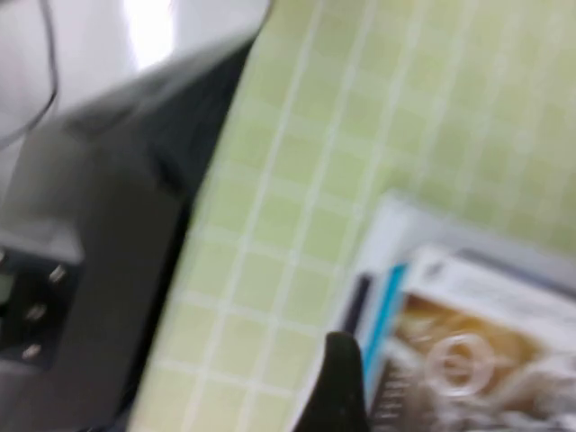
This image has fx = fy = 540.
1. Tell me how far into the scene the spot at [58, 405] sits, measured from the camera. Reply in plain English.
It's 390mm away.
2. Estimate the distance between the camera and the spot at [549, 115]. Reply in plain English.
Maybe 465mm.
3. Depth reading at the spot at [403, 171]? Reply in plain English.
Around 443mm.
4. Depth to the spot at [382, 222], please. Reply in plain English.
That's 435mm.
5. Give the depth of the spot at [189, 144] relative to the camera. Reply in plain English.
Estimated at 428mm.
6. Guess how far the spot at [442, 37] is from the lens. Reply in plain English.
Depth: 453mm.
7. Measure how far the spot at [403, 171] and the spot at [442, 37] are from each other. Reply in plain English.
117mm
